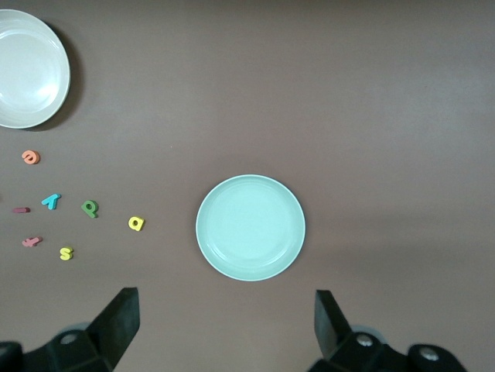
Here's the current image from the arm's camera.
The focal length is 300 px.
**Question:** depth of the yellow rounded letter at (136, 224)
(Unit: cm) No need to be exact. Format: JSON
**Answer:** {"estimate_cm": 57}

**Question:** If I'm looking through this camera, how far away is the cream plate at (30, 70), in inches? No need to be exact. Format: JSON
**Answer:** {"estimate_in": 21}

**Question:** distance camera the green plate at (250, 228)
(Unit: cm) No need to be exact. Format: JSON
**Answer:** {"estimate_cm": 56}

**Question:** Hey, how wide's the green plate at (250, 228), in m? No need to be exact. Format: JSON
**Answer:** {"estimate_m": 0.20}

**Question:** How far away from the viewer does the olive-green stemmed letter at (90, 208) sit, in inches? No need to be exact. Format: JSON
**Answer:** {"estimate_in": 23}

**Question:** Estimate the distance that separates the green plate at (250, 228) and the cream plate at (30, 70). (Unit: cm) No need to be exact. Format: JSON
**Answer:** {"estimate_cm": 49}

